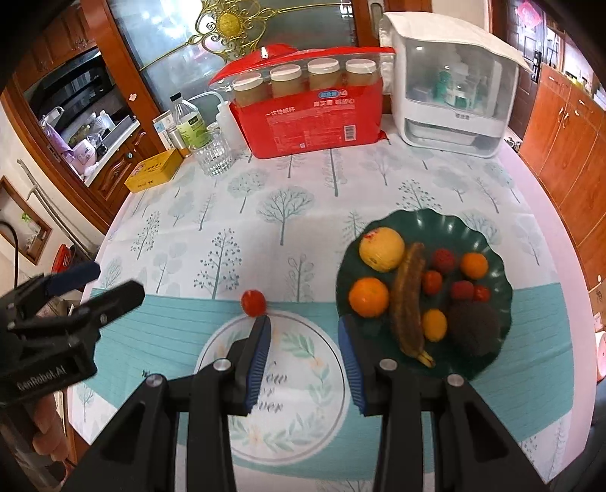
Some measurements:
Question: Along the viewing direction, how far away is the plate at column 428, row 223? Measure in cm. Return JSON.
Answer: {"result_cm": 29.2}

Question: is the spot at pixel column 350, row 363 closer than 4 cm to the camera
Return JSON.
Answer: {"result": false}

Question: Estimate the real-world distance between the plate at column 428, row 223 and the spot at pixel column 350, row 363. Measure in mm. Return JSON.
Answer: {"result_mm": 274}

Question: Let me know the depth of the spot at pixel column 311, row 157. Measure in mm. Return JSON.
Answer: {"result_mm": 441}

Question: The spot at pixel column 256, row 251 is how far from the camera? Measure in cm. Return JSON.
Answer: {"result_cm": 34.5}

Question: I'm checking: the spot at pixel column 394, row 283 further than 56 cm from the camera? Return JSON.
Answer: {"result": false}

